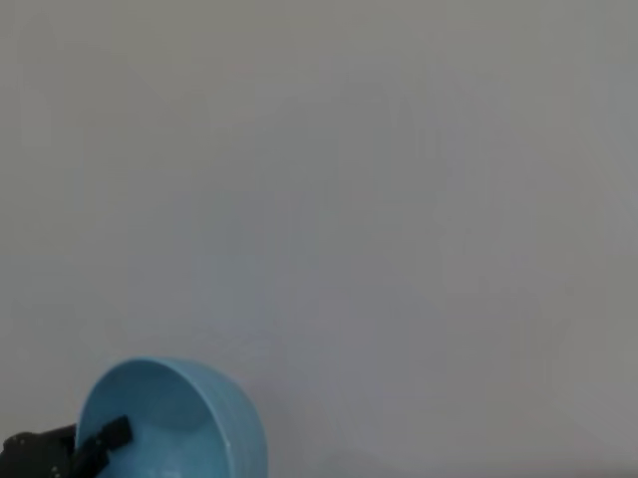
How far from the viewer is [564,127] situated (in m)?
0.331

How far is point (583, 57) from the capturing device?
30.9 cm

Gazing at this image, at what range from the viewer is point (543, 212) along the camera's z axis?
359 millimetres

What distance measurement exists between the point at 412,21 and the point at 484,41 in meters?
0.040

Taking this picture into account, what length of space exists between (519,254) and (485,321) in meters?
0.058

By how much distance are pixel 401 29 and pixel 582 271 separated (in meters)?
0.180

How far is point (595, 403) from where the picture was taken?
404mm

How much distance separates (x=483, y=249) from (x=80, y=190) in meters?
0.332

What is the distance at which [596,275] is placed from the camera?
367 millimetres

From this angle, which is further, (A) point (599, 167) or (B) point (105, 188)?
(B) point (105, 188)

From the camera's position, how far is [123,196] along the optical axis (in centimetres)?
49.8

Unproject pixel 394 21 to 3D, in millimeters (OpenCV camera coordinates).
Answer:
(38, -120, 333)

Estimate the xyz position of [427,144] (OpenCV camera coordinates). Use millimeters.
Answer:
(61, -58, 366)

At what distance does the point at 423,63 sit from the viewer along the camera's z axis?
0.340 meters

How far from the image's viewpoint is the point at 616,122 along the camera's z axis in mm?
319

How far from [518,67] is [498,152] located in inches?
1.99

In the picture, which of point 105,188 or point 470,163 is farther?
point 105,188

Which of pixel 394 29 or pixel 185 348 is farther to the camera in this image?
pixel 185 348

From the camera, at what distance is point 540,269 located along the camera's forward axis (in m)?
0.378

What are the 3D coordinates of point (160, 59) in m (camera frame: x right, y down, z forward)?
(-0.109, -0.120, 0.402)

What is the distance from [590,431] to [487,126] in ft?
0.734
